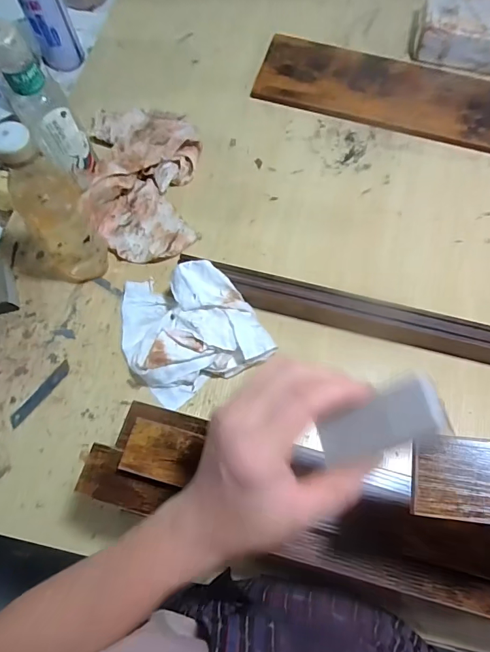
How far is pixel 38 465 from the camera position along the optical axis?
510mm

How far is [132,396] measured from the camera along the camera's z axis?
0.54m

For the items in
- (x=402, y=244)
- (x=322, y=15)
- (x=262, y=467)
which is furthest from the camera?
(x=322, y=15)

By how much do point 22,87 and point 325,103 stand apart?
440 millimetres

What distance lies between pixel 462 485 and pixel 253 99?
2.279 ft

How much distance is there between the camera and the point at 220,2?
0.84 meters

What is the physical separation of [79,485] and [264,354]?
25.7 centimetres

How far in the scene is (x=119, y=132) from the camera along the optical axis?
68.8 cm

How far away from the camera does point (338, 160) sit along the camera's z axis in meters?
0.69

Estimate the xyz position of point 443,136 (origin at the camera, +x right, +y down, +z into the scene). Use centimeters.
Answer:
(31.5, -29.4, 69.0)

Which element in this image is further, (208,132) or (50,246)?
(208,132)

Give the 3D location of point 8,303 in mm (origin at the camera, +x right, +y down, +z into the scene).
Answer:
(-311, -25, 588)

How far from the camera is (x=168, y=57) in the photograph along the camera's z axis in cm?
78.3

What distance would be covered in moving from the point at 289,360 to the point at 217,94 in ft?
1.54

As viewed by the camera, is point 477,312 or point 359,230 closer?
point 477,312

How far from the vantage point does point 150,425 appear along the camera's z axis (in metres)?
0.36

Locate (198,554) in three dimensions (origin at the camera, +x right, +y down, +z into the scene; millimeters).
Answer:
(-27, 133, 233)

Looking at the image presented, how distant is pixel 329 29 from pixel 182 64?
0.27 metres

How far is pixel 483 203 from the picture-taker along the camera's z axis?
64.2cm

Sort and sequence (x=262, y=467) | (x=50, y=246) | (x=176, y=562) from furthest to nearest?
(x=50, y=246) > (x=176, y=562) > (x=262, y=467)

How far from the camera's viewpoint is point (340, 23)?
811mm

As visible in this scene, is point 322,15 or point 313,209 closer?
point 313,209

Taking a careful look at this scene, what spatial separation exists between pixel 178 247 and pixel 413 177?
1.227 ft
